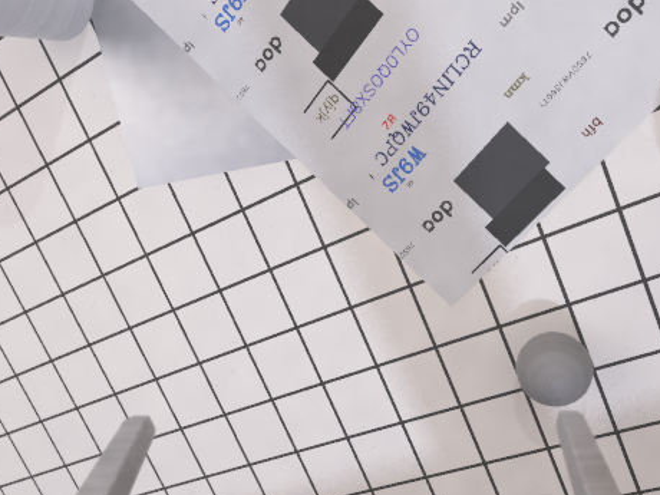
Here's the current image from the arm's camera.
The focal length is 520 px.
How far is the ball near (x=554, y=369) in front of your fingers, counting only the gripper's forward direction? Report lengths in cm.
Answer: About 13.1 centimetres, forward only.
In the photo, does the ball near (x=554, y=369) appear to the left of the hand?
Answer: no
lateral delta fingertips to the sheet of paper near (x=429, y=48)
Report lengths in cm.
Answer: Close to 2.5 centimetres to the right.
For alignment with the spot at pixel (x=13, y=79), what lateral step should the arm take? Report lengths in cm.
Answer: Just about 26.4 centimetres to the left.
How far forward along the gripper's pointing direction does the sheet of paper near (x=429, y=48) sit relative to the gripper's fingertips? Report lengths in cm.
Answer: 25.2 centimetres along the approach axis.
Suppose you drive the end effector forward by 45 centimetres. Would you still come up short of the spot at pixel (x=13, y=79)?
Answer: no
